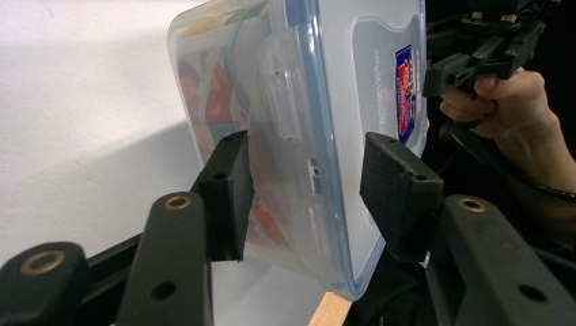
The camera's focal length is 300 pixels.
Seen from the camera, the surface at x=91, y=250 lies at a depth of 4 inches.
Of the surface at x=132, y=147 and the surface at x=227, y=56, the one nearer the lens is the surface at x=227, y=56.
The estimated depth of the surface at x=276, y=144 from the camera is 4 inches.
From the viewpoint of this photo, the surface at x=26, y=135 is 5 inches away.
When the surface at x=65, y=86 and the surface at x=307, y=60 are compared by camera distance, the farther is the surface at x=65, y=86.
